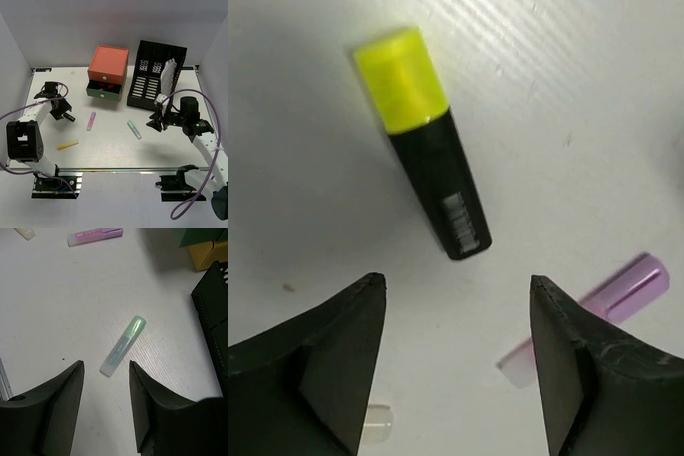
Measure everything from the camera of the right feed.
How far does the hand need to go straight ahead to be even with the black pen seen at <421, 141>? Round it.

approx. 6 cm

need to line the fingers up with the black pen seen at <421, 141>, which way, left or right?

left

